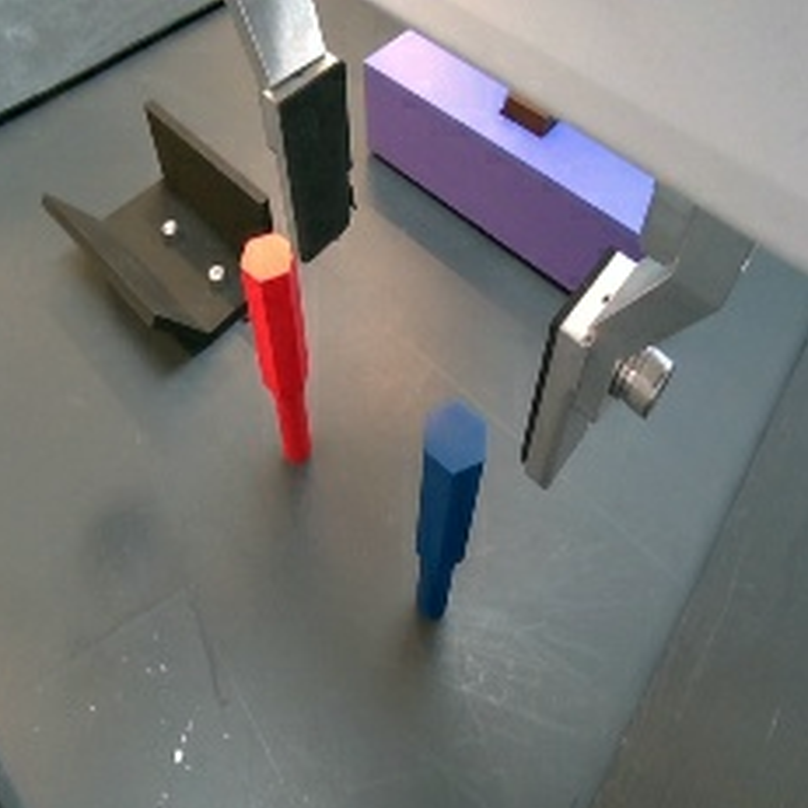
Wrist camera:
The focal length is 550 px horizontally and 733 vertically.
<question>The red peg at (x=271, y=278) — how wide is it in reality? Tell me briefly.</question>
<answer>Looks like 22 mm.</answer>
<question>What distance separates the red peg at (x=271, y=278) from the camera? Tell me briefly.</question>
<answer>It's 214 mm away.</answer>
